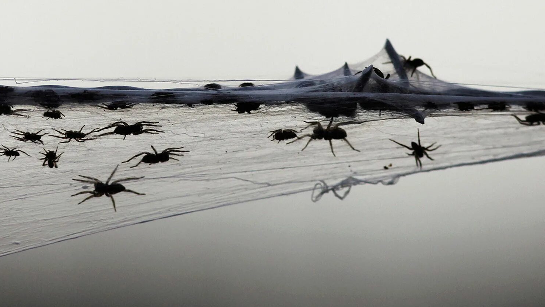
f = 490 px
Estimate the spider at (105, 187)'s real width, not how big it looks in the image. Answer in inches. The true width of the spider at (105, 187) is 0.6 in.
What is the direct line distance between the spider at (105, 187) and the black spider at (325, 134)? Answer in inches. Measured in 3D, the distance from the spider at (105, 187) to the black spider at (325, 134) is 3.1 in.
How long is the spider at (105, 187), as best you can tell? Answer in inches. The overall length of the spider at (105, 187) works out to 1.0 in.
Please report the distance between the lens and the spider at (105, 187). Answer in inches. The camera depth at the spider at (105, 187) is 6.8 in.
